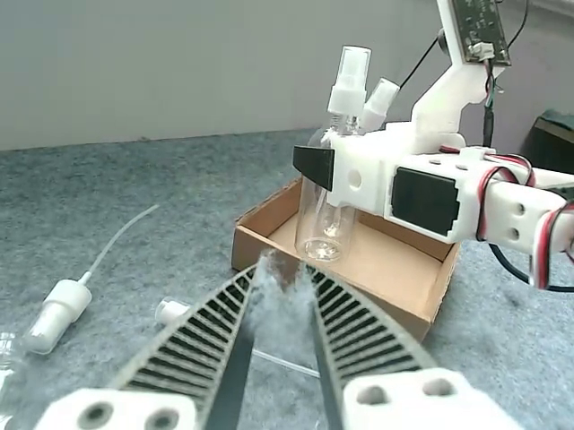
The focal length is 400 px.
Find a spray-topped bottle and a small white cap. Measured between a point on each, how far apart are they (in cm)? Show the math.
Spray-topped bottle: pixel (324, 235), depth ≈ 30.1 cm
Small white cap: pixel (347, 93), depth ≈ 25.6 cm
Gap across the image ≈ 9.2 cm
Depth gap = 30.1 − 25.6 = 4.5 cm
Distance = √(gap across the image² + depth gap²) = √(9.2² + 4.5²) = 10.2 cm
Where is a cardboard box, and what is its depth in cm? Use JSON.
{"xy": [397, 266], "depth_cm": 37.1}
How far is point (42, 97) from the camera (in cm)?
40.1
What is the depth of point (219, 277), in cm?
31.7
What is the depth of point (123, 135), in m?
0.469
